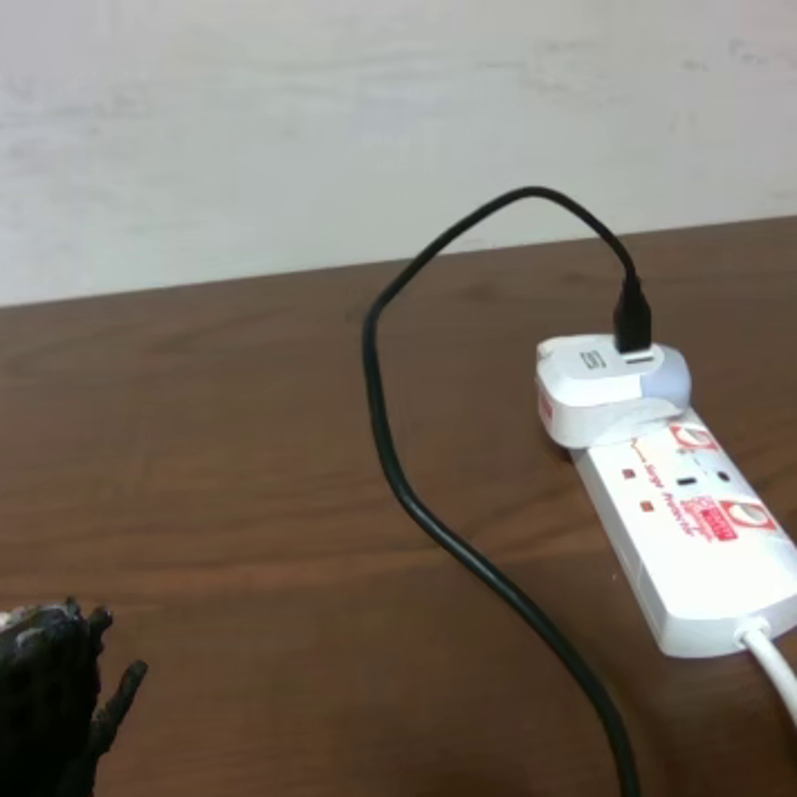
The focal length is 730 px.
Q: How far in the gripper's pointing direction does the white adapter @ column 598, row 382 lie beyond the fingertips?
Options: 37.3 cm | 23.1 cm
A: 23.1 cm
Q: Give the straight-line distance between the socket @ column 699, row 528 and the tool tip.
Options: 21.7 cm | 36.8 cm | 62.5 cm
A: 21.7 cm
Q: am I lined up on the white adapter @ column 598, row 382 to within 3.9 cm
Options: Yes | No
A: No
